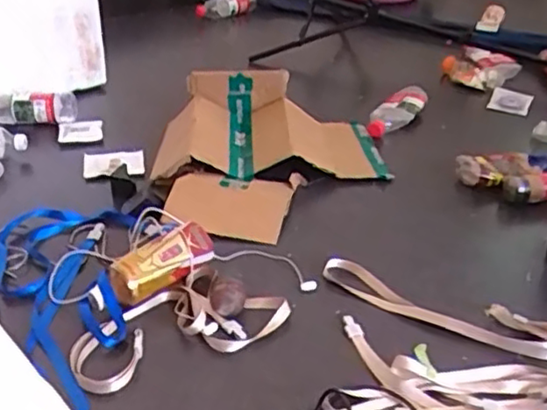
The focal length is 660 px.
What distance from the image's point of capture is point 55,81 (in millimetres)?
1512

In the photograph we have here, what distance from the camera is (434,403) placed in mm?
760

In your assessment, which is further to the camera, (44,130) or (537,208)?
(44,130)

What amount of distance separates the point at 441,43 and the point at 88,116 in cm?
88.0

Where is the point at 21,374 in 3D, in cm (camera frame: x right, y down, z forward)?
(-9.1, 6.1, 23.8)

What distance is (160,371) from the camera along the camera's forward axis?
806mm

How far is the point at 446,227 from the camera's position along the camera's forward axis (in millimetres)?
1078

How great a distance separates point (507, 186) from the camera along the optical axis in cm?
112.2

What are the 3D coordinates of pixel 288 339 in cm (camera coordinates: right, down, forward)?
(2.0, 17.3, 85.5)

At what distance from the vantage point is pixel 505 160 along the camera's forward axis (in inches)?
46.10

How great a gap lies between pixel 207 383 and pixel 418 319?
296 mm

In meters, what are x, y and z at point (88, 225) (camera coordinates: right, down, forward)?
(-0.292, 0.032, 1.044)

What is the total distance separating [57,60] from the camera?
1477 mm

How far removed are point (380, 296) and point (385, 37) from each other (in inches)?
38.06

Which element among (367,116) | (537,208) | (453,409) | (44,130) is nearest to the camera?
(453,409)

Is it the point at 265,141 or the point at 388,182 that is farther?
the point at 265,141

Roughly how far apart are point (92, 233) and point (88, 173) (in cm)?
18.4

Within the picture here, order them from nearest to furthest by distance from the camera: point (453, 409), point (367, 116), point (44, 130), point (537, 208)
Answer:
point (453, 409) → point (537, 208) → point (44, 130) → point (367, 116)

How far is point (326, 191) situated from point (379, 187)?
0.094 metres

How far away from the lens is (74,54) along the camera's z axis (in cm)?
146.1

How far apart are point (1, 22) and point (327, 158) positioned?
0.791 meters

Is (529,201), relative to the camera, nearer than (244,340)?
No

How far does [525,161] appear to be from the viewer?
1170 millimetres
